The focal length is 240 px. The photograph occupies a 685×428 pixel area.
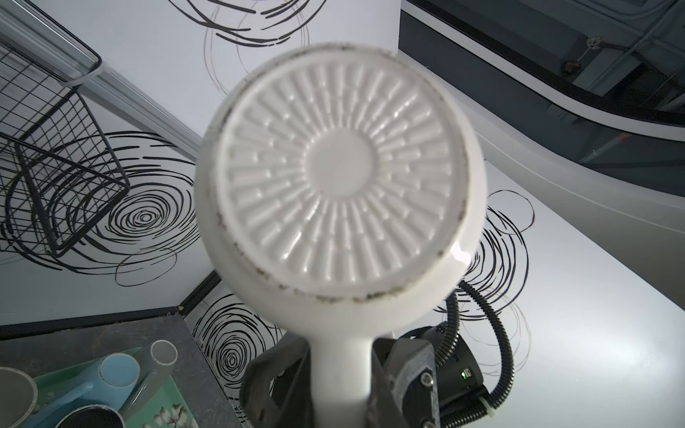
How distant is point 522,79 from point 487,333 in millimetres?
1627

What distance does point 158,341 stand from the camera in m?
0.45

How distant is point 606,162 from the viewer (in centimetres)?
167.6

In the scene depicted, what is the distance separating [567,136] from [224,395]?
2.44m

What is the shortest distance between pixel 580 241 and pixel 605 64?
65.18 inches

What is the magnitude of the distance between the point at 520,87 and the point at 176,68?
2.10 meters

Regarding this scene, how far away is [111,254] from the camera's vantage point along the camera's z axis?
46.9 cm

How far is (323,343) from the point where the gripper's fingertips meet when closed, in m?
0.03

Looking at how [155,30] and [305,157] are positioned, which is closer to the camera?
[305,157]

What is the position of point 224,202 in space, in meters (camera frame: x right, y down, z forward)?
(-0.032, -0.004, 0.066)

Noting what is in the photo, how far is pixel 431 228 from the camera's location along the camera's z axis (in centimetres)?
6.5

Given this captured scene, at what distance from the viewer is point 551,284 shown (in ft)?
1.94

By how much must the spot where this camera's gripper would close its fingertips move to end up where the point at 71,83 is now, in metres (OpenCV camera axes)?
(-0.282, -0.183, 0.157)

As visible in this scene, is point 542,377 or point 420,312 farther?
point 542,377

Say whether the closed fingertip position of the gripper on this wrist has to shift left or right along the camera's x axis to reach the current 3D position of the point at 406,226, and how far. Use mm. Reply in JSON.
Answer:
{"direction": "right", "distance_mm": 19}

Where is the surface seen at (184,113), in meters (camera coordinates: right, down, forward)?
(-0.250, -0.158, 0.386)

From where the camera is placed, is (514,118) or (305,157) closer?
(305,157)

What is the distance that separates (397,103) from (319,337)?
6.9 cm

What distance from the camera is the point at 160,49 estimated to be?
0.32m

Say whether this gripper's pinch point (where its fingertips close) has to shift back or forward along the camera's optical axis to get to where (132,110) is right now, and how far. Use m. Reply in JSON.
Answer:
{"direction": "forward", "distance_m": 0.210}

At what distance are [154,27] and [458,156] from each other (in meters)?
0.41

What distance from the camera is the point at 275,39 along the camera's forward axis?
40.8cm

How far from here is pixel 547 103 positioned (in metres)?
1.64

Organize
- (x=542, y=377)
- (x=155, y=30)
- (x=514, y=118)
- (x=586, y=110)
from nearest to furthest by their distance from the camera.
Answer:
1. (x=155, y=30)
2. (x=542, y=377)
3. (x=586, y=110)
4. (x=514, y=118)

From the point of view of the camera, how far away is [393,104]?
0.244 feet

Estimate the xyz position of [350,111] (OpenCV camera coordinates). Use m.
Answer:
(0.003, -0.031, 0.074)

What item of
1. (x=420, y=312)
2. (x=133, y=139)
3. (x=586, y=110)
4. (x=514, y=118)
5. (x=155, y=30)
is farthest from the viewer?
(x=514, y=118)
